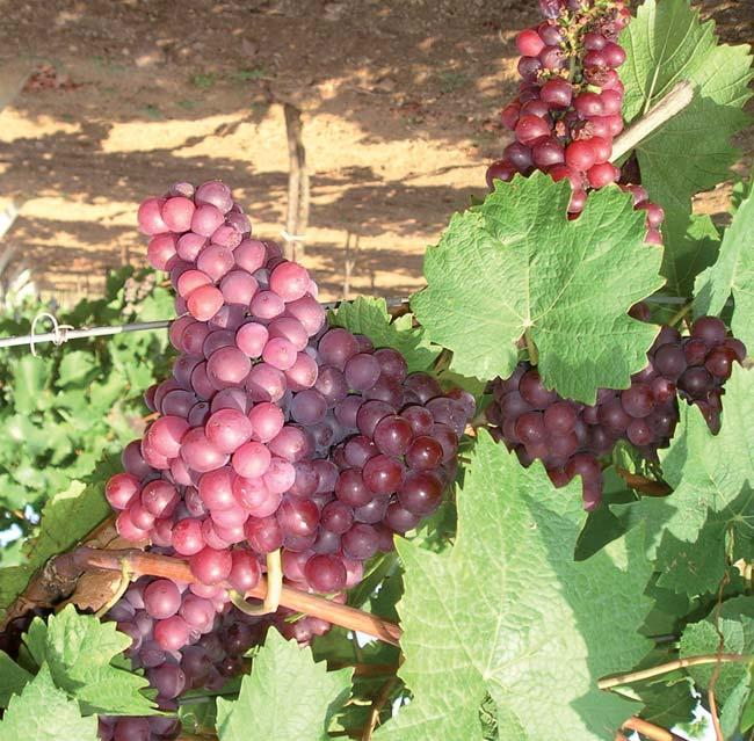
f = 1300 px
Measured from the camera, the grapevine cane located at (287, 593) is 56.0 centimetres away.
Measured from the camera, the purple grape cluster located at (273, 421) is 54.1 centimetres away.
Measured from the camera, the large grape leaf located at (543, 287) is 61.4 centimetres away.
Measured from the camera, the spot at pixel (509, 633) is 54.1 centimetres away.
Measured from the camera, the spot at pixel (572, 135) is 66.8 centimetres away.
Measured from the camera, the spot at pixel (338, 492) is 56.9 centimetres away.
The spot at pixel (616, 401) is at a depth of 63.3 centimetres.
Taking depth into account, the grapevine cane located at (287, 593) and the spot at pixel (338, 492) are 4.9 centimetres apart.
